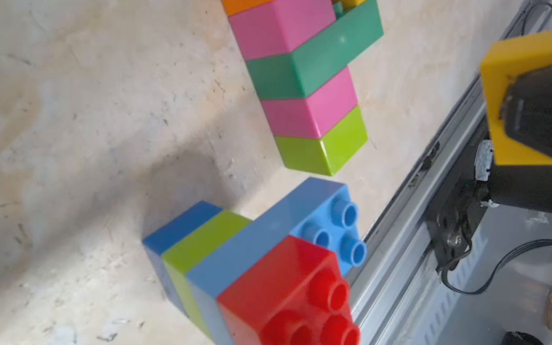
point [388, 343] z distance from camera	27.7cm
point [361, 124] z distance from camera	17.4cm
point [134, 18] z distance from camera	12.4cm
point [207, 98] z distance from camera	14.9cm
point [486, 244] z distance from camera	38.4cm
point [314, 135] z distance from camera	15.6cm
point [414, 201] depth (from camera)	28.8cm
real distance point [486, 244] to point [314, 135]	31.1cm
